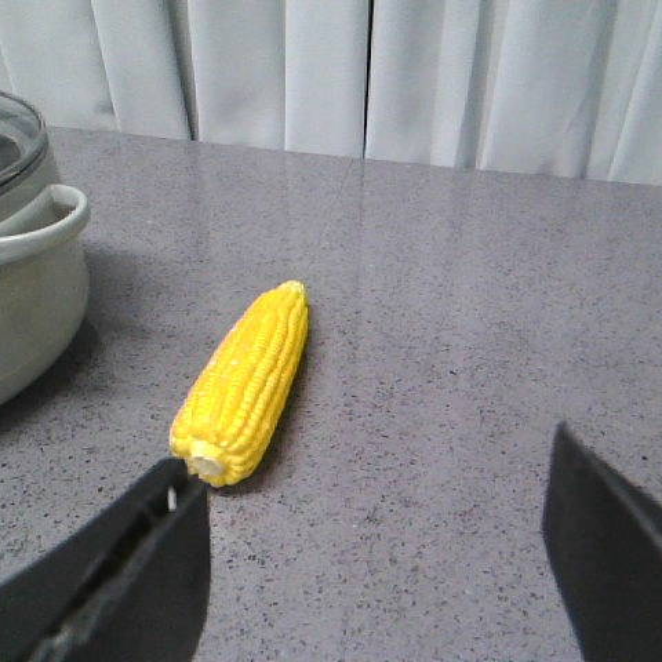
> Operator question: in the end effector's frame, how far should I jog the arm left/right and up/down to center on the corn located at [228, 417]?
You'd move 0.072 m to the left and 0.100 m down.
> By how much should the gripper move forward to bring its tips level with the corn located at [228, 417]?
That'd be 0.210 m.
